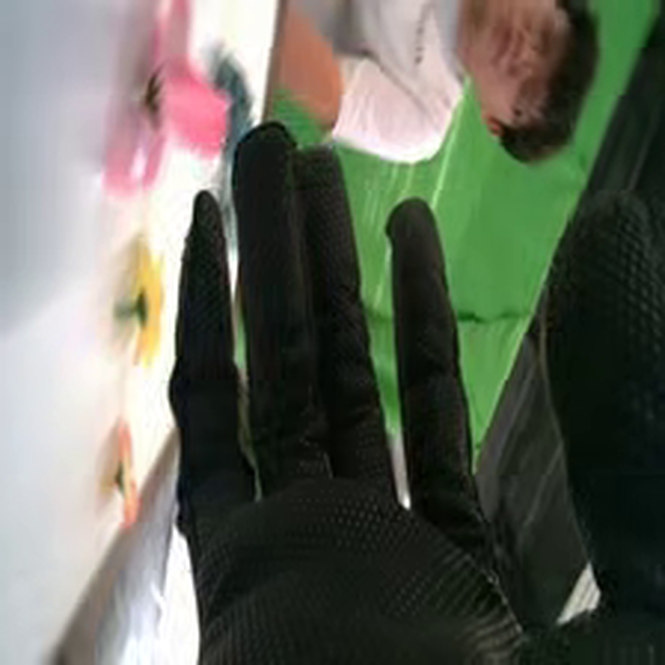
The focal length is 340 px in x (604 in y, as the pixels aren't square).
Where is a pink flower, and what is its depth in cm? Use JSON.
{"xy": [176, 102], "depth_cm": 15.5}
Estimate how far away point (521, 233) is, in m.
1.284
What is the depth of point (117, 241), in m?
0.171
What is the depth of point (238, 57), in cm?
27.2
